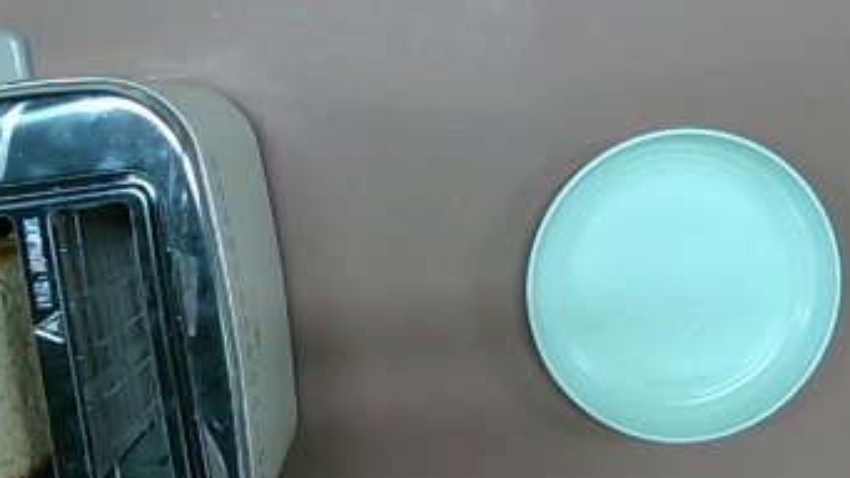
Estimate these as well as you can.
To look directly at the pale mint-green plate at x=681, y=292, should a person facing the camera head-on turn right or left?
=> Left
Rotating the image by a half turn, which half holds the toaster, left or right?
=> Right
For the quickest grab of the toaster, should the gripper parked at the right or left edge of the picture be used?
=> Left
